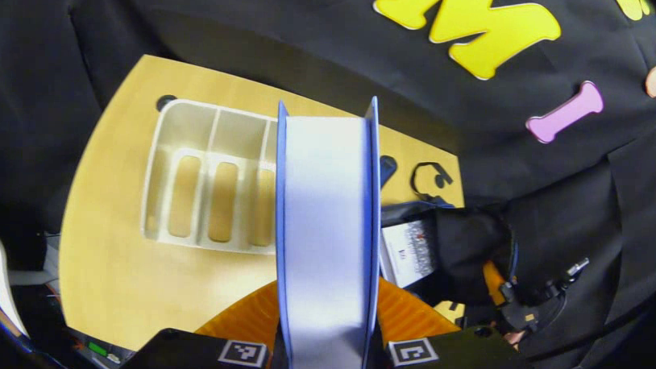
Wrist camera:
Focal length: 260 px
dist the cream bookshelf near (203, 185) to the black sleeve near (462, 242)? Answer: The actual distance between the cream bookshelf near (203, 185) and the black sleeve near (462, 242) is close to 588mm.
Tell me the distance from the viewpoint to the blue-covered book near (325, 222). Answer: The estimated depth of the blue-covered book near (325, 222) from the camera is 105mm.
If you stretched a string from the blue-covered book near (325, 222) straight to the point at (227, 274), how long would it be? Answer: From the blue-covered book near (325, 222) to the point at (227, 274) it is 449mm.
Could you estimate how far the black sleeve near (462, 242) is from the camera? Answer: The distance between the lens and the black sleeve near (462, 242) is 525mm.
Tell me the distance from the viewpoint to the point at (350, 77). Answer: The point at (350, 77) appears at a camera distance of 552mm.
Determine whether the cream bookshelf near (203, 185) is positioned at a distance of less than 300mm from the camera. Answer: No
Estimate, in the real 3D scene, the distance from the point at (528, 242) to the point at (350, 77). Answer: The vector from the point at (528, 242) to the point at (350, 77) has a length of 1179mm.
